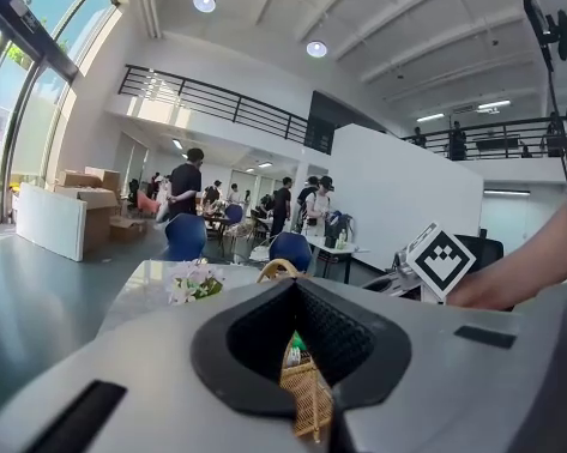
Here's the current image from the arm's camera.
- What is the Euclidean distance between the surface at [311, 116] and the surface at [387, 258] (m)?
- Roughly 4.77 meters in a straight line.
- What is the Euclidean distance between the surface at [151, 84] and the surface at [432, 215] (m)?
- Roughly 6.59 meters in a straight line.
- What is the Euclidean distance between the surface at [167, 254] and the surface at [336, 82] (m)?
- Roughly 6.57 meters in a straight line.
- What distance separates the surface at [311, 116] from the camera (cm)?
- Estimated at 517 centimeters.
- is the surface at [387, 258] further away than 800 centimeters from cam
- no
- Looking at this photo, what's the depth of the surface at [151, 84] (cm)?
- 291 centimeters.
